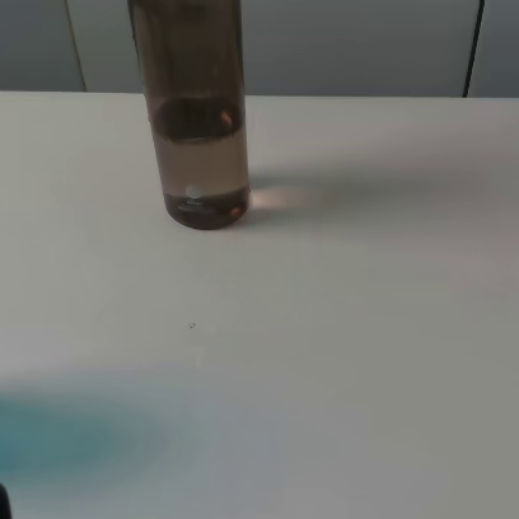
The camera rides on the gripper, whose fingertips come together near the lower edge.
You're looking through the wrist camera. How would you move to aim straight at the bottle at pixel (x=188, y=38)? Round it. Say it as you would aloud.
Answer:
five centimetres to the left, four centimetres up
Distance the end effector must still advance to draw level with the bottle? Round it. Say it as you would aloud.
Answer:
thirty-seven centimetres
